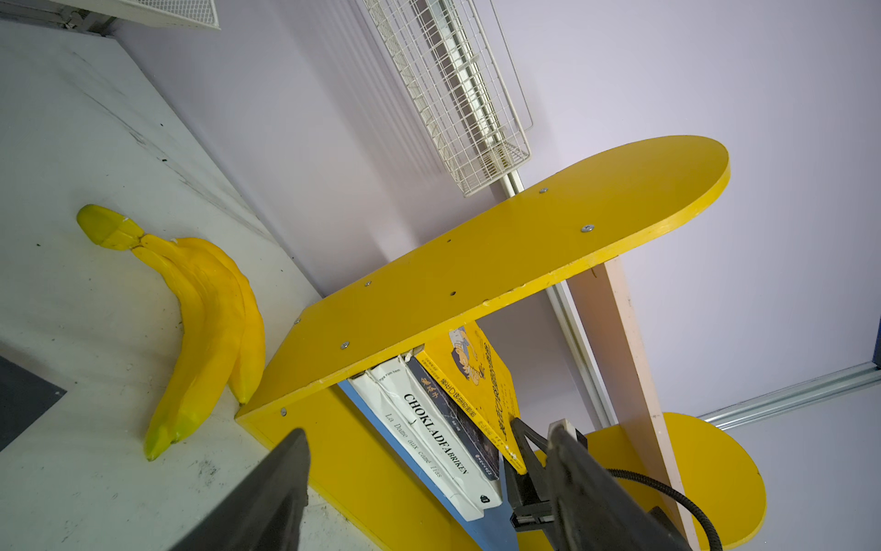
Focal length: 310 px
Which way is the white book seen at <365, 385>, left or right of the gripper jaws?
The white book seen at <365, 385>? left.
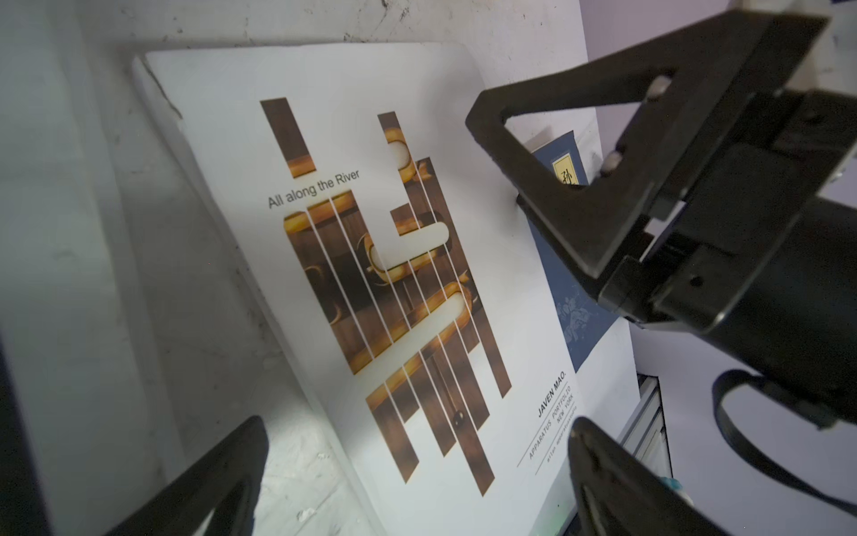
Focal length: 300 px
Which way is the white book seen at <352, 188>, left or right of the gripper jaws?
The white book seen at <352, 188>? left.
